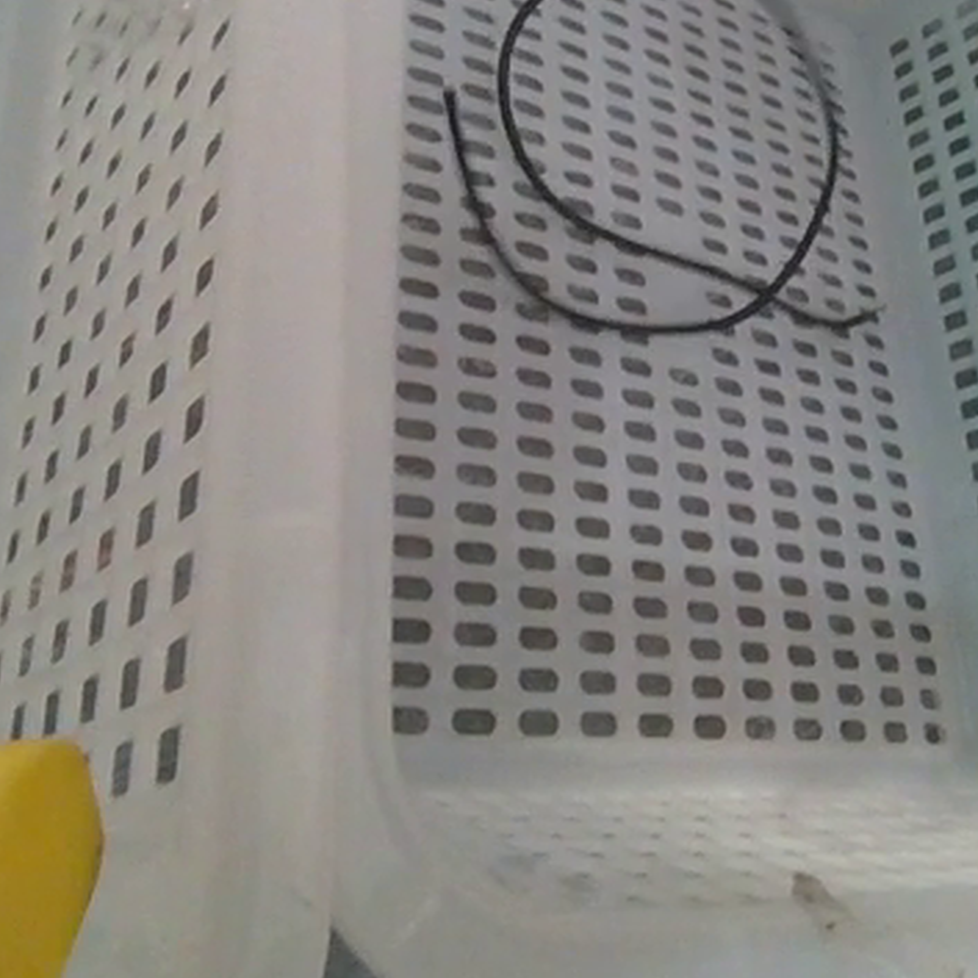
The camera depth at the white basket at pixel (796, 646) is 11.5 in.
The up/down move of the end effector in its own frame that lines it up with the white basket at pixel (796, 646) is 4.7 in down.
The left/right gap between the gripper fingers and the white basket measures 1.9 in right.
